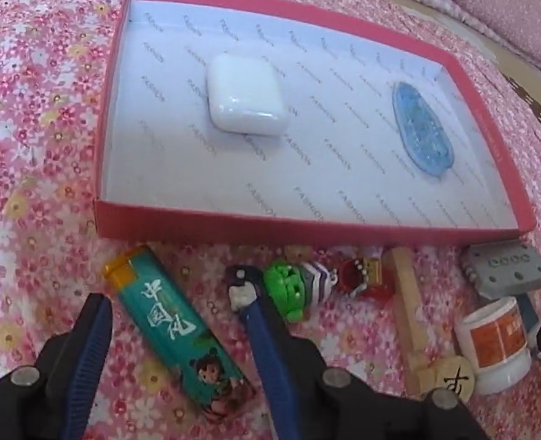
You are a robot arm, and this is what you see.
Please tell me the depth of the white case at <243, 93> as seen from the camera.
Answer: 7.5 inches
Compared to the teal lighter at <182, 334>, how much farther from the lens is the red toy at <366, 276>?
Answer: 1.2 inches
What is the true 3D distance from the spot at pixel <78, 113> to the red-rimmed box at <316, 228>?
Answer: 5.3 inches
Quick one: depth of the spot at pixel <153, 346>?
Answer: 5.3 inches
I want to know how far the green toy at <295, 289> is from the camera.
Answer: 6.1 inches
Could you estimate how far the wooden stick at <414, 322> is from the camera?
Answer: 6.9 inches
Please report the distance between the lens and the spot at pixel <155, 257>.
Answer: 5.9 inches
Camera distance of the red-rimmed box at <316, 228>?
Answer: 6.2 inches
